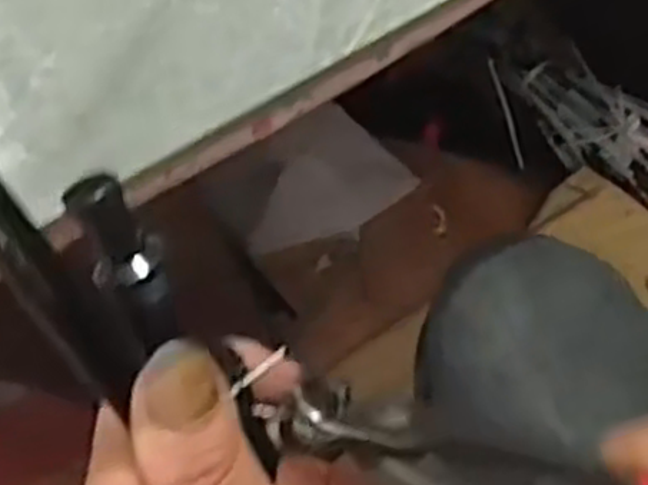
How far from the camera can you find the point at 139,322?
0.24m

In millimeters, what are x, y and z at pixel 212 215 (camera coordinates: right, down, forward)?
(-124, -32, 1152)

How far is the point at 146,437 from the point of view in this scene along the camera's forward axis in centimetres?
23.8

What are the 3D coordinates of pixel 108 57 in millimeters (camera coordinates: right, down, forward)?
(-85, -73, 401)

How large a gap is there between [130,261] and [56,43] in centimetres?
19.6

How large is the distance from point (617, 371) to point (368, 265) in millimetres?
742

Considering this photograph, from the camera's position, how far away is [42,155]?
0.39m

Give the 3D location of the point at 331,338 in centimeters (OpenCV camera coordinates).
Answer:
(1.0, 11.0, 118.9)

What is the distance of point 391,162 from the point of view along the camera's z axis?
4.004 feet

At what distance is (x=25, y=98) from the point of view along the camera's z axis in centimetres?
39.7

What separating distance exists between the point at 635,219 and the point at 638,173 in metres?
0.06

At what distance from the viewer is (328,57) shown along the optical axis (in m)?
0.39

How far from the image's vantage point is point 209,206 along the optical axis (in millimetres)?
1147

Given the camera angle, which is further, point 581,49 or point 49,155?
point 581,49

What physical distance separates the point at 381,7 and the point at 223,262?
2.557 feet

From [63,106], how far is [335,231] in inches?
32.28

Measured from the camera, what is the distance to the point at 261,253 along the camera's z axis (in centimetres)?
117.8

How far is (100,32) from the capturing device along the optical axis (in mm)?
407

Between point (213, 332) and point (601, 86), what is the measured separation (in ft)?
1.73
